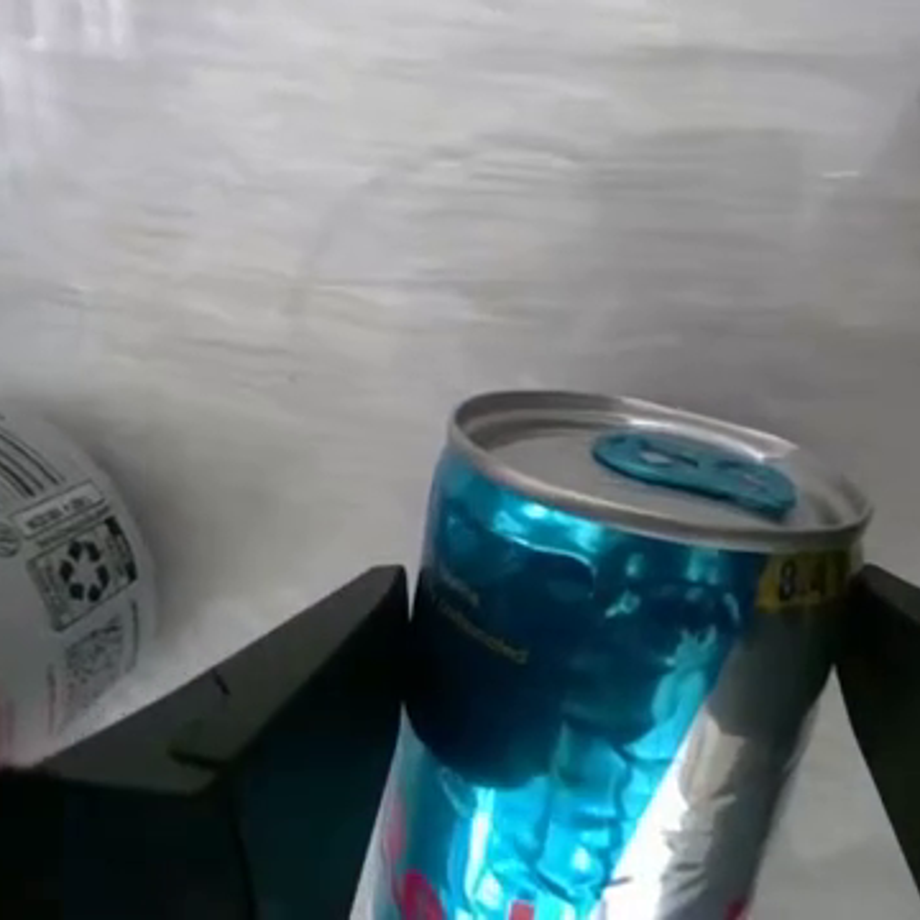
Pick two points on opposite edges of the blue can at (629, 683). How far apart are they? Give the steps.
True span ≈ 4.5 cm
Endpoints: (412, 643), (812, 718)
Apparent span = √((812 − 412)² + (718 − 643)²) = 407 px
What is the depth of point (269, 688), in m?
0.067
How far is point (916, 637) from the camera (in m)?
0.088
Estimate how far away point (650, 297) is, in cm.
11.9
